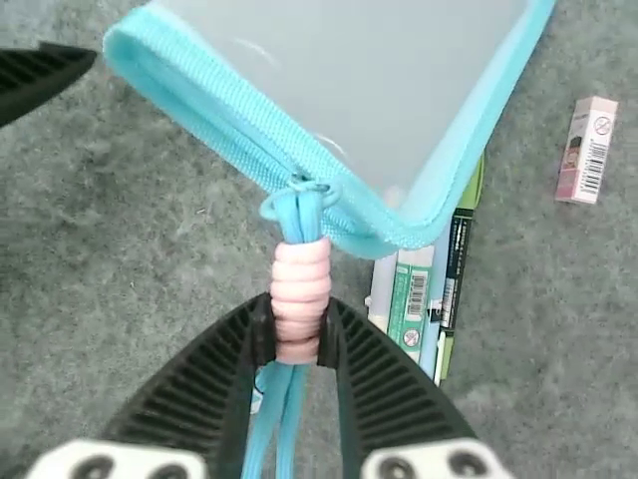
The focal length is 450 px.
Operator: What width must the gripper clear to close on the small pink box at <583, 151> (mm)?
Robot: 24
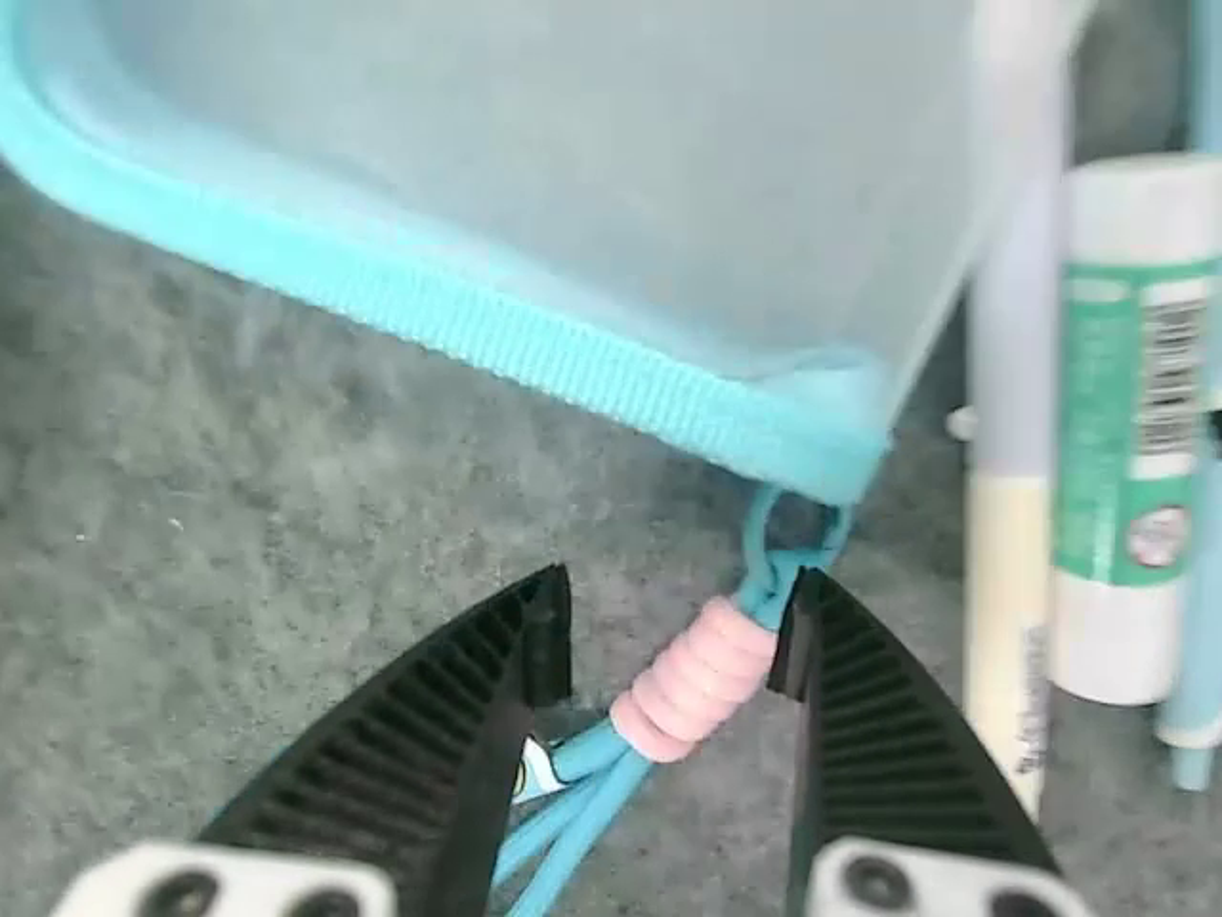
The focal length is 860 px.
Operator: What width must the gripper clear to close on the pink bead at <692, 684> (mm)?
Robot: 16
